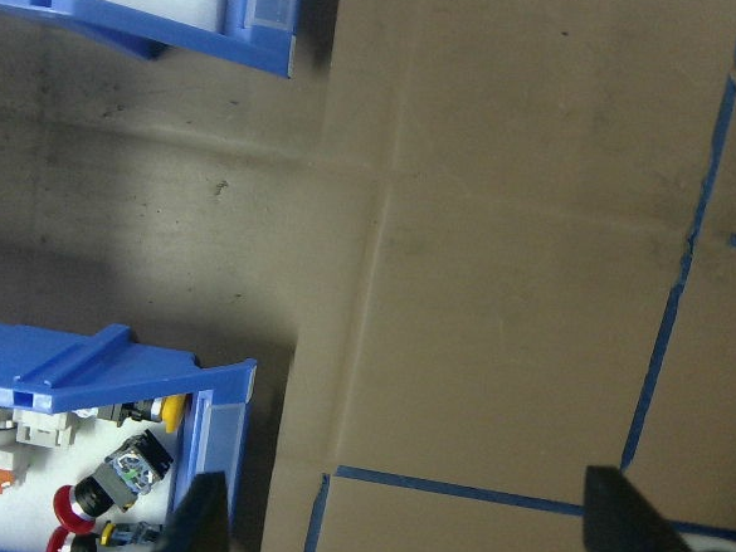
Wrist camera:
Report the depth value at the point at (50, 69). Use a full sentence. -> Measured from the camera, the point at (50, 69) is 0.407 meters away.
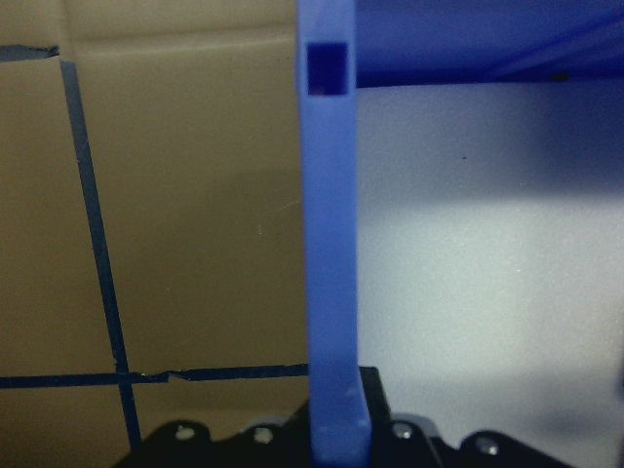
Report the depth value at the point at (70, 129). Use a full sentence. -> Measured from the camera, the point at (70, 129) is 0.305 meters away.
